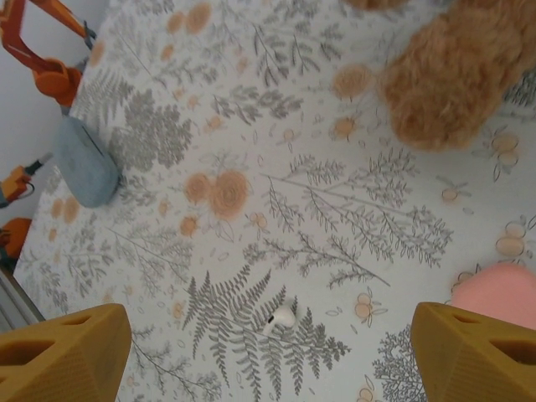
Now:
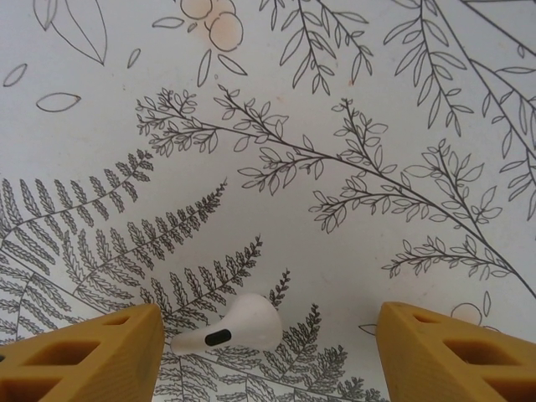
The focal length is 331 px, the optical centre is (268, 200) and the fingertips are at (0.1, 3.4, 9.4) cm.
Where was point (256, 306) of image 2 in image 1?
[283, 308]
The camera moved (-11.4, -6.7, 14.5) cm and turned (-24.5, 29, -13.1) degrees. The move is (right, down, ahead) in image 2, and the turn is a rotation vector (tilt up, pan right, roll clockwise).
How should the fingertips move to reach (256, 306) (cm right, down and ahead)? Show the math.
In image 1: (283, 308)
Lens distortion: small
Corrected for the turn = (283, 308) rotated by (24.5, -29, 13.1) degrees = (95, 145)
Disparity in x = 95 − 256 = -161 px
Pixels from centre = 95 − 268 = -173 px
Depth = (focal length × move right − pixels from centre × move ahead) / disparity = (331 × (-11.4) − (-173) × 14.5) / (-161) = (-3773.4 − (-2508.5)) / (-161) = -1264.9 / (-161) = 7.9 cm
Right of the camera = (x − centre x) × depth / focal length = (256 − 268) × 7.9 / 331 = -0.3 cm
Down from the camera = (y − centre y) × depth / focal length = (306 − 200) × 7.9 / 331 = 2.5 cm
From the fingertips = (right, down, depth) − fingertips = (-0.3, 2.5, 7.9) − (0.1, 3.4, 9.4) = (-0.4, -0.9, -1.5) cm
Between the fingers? maybe
